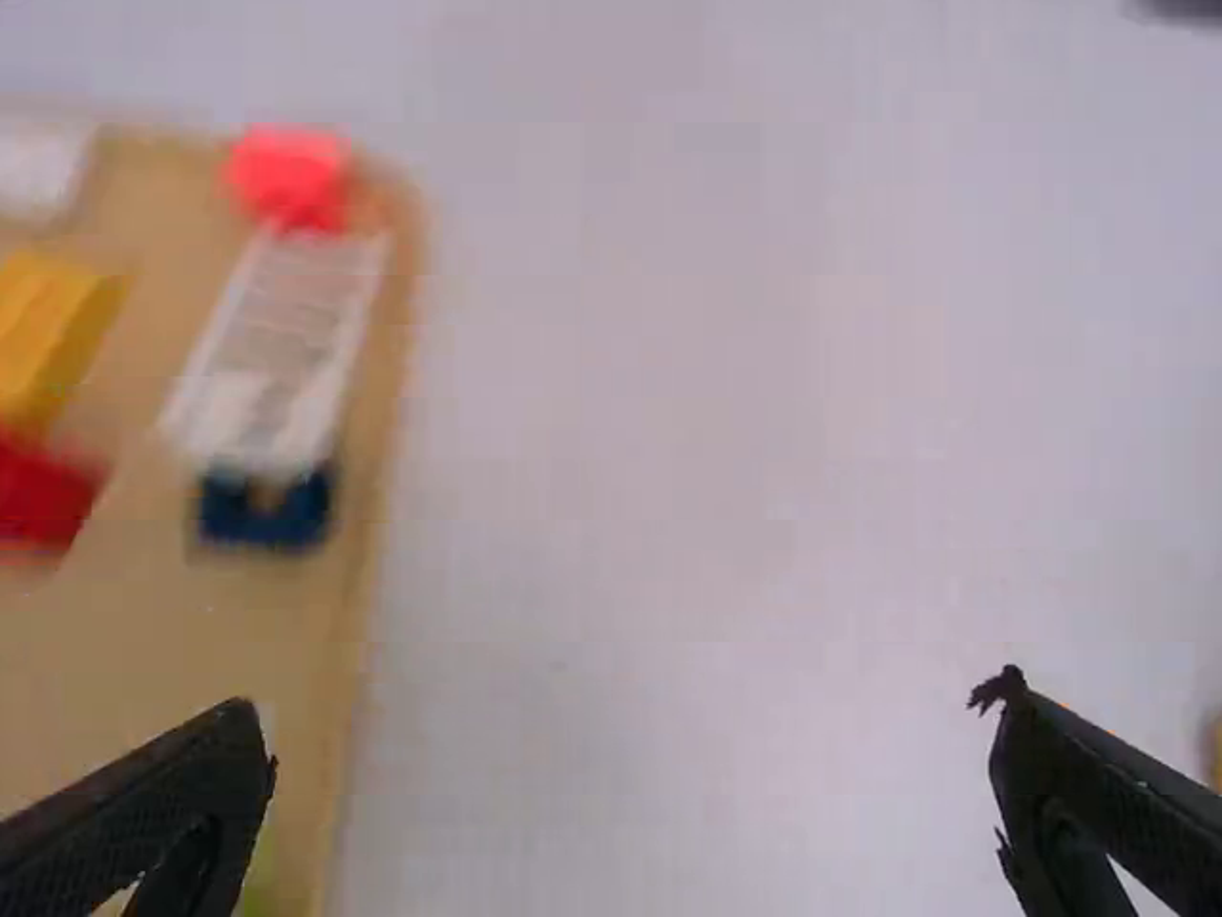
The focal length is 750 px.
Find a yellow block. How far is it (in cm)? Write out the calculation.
Location: (52, 339)
Edges: (63, 253), (63, 409)
Apparent size = 409 − 253 = 156 px
Actual size ≈ 5.2 cm
Depth = focal length × actual size / apparent size = 750 × 5.2 / 156 = 25.0 cm
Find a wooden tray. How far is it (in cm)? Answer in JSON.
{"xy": [358, 629], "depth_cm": 24.3}
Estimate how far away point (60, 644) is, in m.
0.230
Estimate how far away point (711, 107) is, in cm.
31.6
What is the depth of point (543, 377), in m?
0.275
